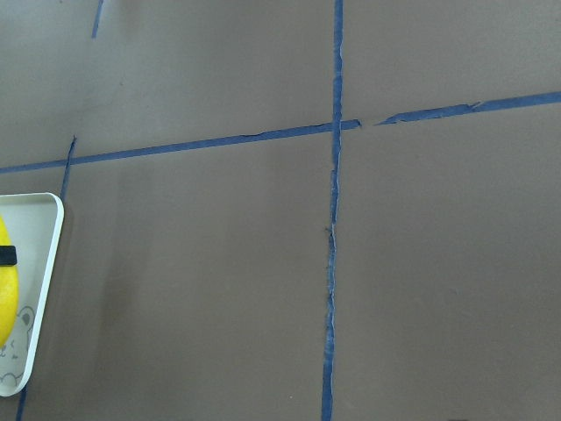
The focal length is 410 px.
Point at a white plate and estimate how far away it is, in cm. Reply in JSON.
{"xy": [33, 217], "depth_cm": 58.2}
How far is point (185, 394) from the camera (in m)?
0.419
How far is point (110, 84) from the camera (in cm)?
58.8
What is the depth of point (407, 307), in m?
0.352
